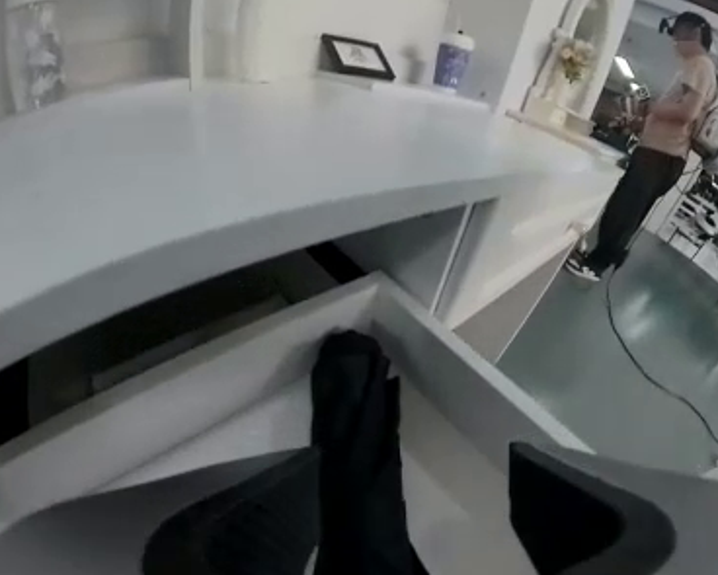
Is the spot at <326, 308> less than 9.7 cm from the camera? No
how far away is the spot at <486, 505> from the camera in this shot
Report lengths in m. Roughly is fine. 0.18 m
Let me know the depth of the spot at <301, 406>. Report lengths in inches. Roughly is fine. 10 in
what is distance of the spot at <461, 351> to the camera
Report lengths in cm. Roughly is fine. 21 cm
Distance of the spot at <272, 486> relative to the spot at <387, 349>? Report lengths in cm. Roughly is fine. 21 cm
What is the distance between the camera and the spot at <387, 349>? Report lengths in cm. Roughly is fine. 27 cm
